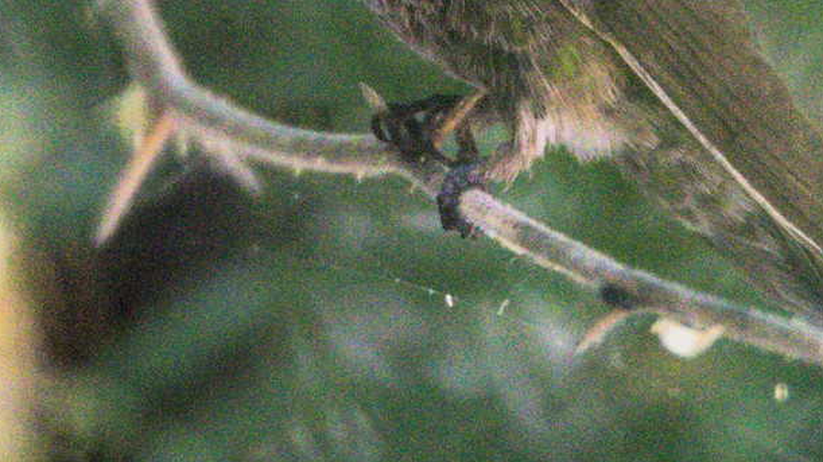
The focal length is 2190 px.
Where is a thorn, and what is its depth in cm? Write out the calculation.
Pixel: (134, 174)
Endpoints: (96, 243), (170, 112)
Size in pixels = √((170 − 96)² + (243 − 112)²) = 150 px
Real size ≈ 1.3 cm
Depth = focal length × real size ÷ size in pixels = 2190 × 1.3 ÷ 150 = 19.0 cm
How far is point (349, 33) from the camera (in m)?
0.18
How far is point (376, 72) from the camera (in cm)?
17.9
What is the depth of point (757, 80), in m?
0.15
